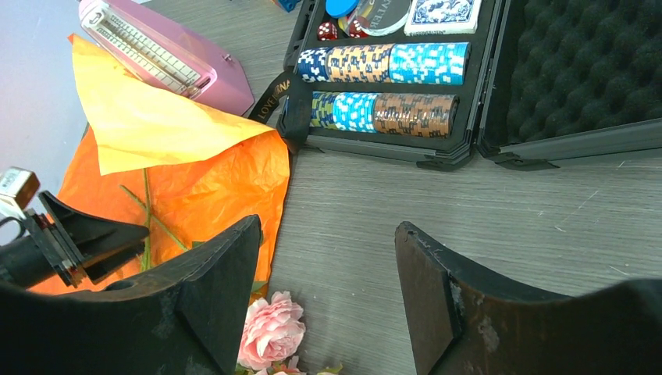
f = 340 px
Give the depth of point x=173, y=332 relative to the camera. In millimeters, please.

70 mm from the camera.

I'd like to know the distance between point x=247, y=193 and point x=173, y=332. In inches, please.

Roughly 15 in in a straight line.

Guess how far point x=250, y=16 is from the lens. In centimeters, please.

It's about 54 cm away.

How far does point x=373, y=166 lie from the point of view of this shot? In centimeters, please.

It's 37 cm away.

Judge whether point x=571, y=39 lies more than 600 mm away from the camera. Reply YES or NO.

NO

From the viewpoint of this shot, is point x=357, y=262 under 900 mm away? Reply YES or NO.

YES

